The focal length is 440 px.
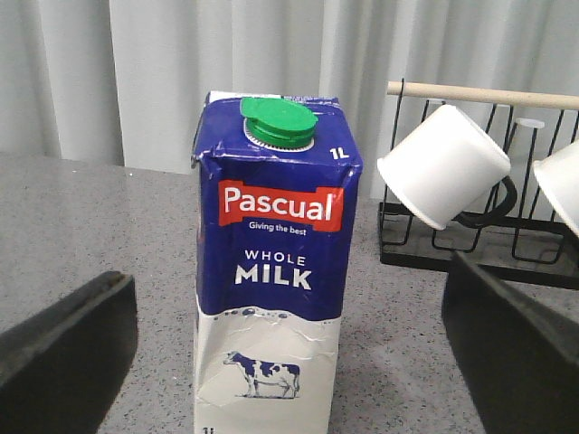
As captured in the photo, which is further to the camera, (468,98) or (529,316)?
(468,98)

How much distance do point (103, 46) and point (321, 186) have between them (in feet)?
1.897

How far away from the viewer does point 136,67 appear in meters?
0.628

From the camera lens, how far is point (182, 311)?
389mm

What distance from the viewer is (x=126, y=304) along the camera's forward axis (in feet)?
0.336

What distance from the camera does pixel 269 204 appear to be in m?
0.194

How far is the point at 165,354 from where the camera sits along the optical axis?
0.342 meters

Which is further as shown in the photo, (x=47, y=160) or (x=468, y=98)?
(x=47, y=160)

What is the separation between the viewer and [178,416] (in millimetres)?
293

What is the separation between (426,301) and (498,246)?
14.7cm

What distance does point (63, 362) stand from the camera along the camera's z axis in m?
0.077

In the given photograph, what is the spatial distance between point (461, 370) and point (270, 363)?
0.136 m

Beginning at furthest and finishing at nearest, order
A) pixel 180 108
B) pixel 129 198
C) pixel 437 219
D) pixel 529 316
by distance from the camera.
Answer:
pixel 180 108 > pixel 129 198 > pixel 437 219 > pixel 529 316

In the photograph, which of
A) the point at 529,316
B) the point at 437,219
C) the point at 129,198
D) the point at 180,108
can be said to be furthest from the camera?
the point at 180,108

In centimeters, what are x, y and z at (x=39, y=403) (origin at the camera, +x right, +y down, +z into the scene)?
(-3.8, 3.1, 6.9)

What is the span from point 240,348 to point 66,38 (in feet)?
1.928

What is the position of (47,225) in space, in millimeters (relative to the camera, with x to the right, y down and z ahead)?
(-278, 31, 517)

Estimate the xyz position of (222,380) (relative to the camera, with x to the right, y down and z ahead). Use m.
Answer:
(-0.034, 0.092, 0.228)

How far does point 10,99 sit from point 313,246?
0.696m

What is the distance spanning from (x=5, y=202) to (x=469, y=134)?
54.4 cm

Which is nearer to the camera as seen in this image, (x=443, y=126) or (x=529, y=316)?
(x=529, y=316)

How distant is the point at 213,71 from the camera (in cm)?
61.0

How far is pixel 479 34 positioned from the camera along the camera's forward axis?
1.792 feet
